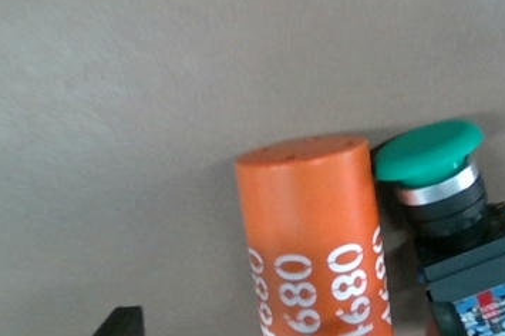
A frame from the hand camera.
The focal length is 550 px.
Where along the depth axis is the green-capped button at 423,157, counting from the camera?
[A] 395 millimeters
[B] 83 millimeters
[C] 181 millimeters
C
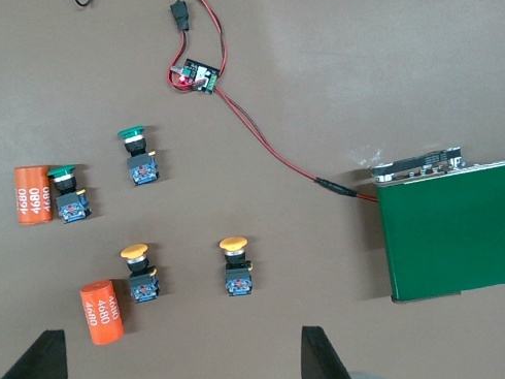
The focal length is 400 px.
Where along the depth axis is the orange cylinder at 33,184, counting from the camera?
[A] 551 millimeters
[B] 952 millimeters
A
